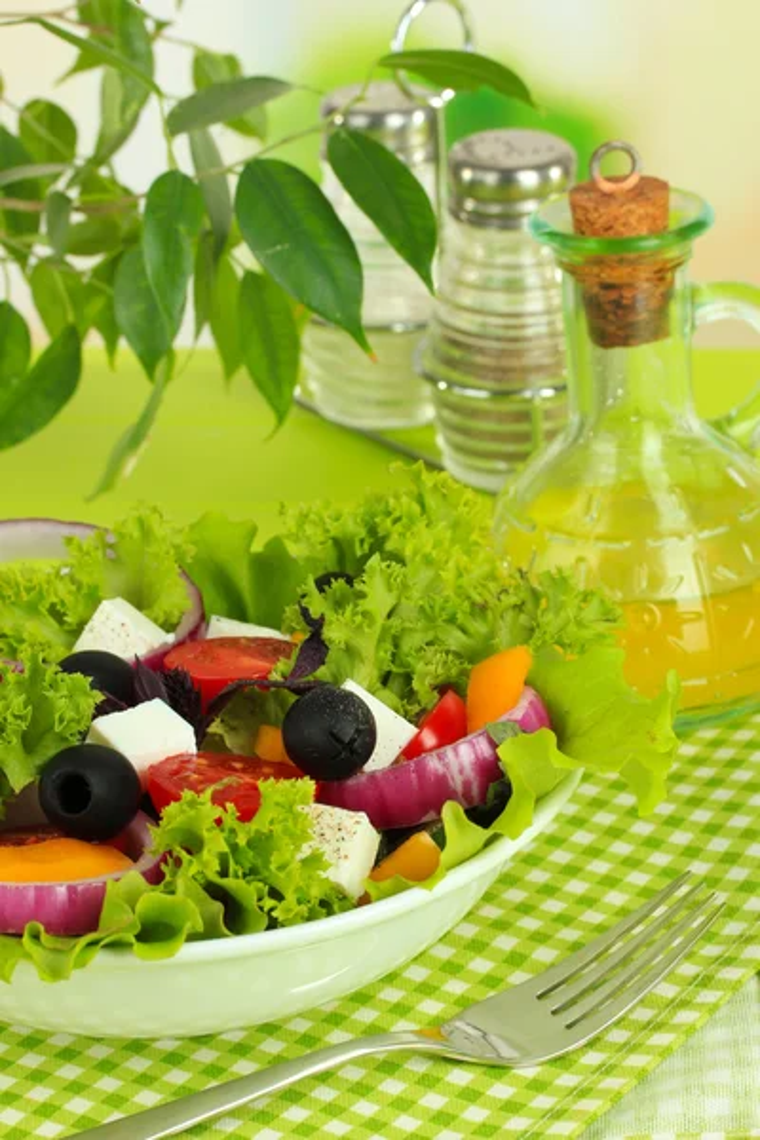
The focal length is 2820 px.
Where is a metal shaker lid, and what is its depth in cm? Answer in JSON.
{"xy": [506, 175], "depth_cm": 79.5}
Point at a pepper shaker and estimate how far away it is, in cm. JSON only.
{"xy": [496, 308], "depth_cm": 81.6}
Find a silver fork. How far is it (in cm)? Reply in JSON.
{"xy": [489, 1021], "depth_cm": 57.2}
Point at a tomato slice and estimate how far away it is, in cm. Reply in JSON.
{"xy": [211, 776], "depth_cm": 57.8}
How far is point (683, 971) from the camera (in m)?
0.593
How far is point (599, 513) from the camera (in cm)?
69.8
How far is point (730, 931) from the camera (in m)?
0.607
